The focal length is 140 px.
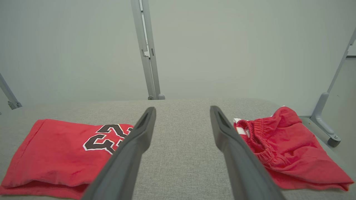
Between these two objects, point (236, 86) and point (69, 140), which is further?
point (236, 86)

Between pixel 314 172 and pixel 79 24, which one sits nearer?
pixel 314 172

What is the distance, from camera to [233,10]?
23.39 inches

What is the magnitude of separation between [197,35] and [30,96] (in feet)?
3.806

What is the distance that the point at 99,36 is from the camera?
0.679 metres

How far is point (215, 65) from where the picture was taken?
2.341ft

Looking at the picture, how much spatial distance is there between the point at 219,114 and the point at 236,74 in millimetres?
708

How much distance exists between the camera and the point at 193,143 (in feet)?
0.966

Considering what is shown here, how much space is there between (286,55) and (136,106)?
748 millimetres

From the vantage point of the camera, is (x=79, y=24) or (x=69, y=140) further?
(x=79, y=24)

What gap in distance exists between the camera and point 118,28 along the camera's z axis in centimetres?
65.7

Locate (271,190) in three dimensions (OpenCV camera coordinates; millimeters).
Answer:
(36, 35, 52)

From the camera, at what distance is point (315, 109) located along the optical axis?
773mm

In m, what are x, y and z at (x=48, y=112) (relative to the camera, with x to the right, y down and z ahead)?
(-0.446, 0.045, 0.459)

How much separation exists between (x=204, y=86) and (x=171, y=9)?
16.33 inches

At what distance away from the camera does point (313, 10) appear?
564mm

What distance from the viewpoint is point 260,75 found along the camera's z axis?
0.718 metres

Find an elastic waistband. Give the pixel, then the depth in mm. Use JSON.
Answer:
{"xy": [261, 128], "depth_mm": 263}
